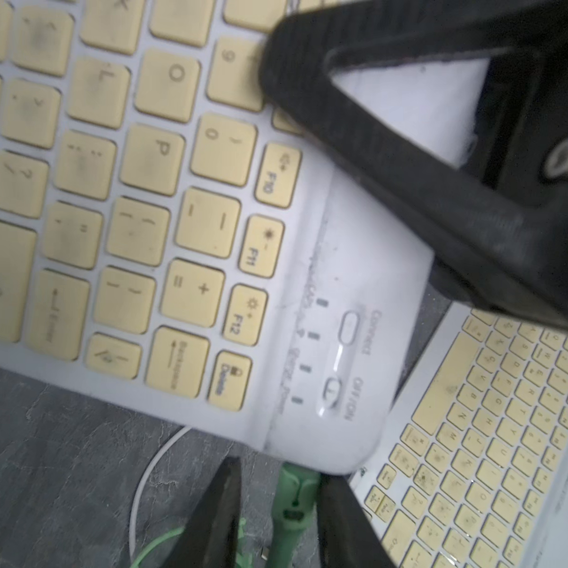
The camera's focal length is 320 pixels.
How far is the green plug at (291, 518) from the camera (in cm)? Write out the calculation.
Physical size ~ 1.0 cm
Edges: (271, 514), (311, 522)
Apparent size = sqrt((311 - 271)**2 + (522 - 514)**2) = 41 px
Depth = focal length * physical size / apparent size = 320 * 1.0 / 41 = 7.8 cm
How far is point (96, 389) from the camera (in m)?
0.084
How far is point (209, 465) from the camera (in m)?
0.239
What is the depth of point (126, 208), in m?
0.079
